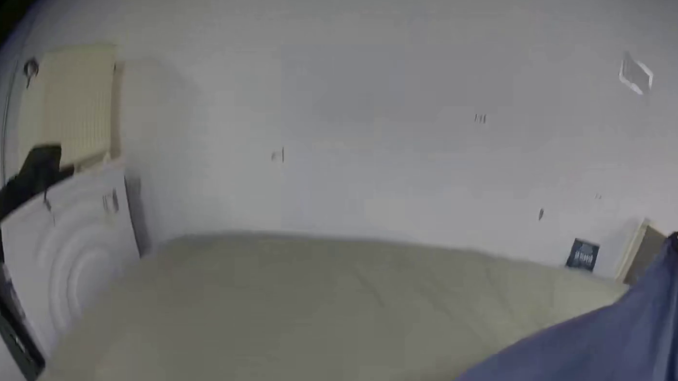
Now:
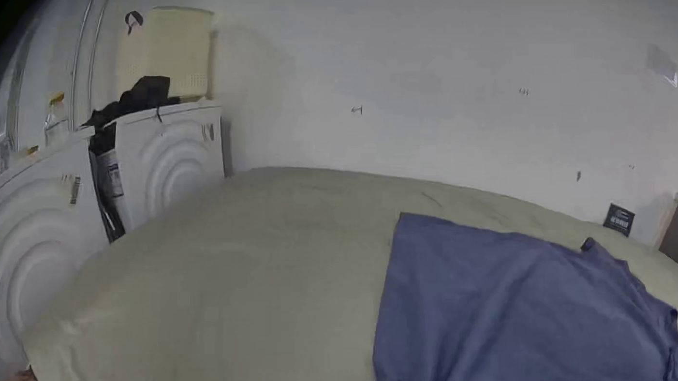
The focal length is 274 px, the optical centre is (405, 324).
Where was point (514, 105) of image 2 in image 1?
[468, 139]
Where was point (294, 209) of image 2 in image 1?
[198, 354]
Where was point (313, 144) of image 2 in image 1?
[230, 204]
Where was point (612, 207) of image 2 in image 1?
[576, 243]
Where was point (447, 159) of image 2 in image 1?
[388, 211]
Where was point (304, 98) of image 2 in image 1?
[216, 147]
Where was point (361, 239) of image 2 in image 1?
out of view
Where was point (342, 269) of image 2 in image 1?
out of view
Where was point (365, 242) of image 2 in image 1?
out of view
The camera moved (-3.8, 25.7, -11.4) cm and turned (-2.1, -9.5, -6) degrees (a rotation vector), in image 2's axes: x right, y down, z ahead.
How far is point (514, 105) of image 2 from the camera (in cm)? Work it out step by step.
Match in image 1: (468, 139)
Lens distortion: too large to triangulate
Depth by eye ≈ 80.3 cm
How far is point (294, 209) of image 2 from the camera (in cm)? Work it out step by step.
Match in image 1: (198, 354)
Lens distortion: too large to triangulate
Depth by eye ≈ 54.2 cm
